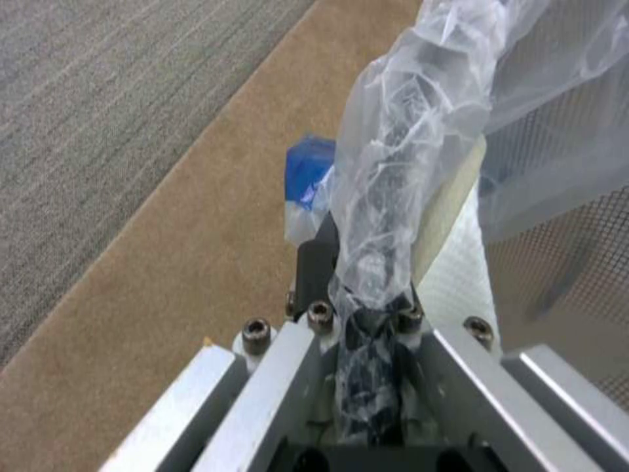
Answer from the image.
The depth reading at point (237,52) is 29 in.
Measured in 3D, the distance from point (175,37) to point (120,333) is 20 in.
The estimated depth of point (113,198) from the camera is 20 in.
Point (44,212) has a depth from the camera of 19 in.
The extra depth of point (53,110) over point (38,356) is 6 in.
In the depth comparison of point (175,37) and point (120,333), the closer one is point (120,333).
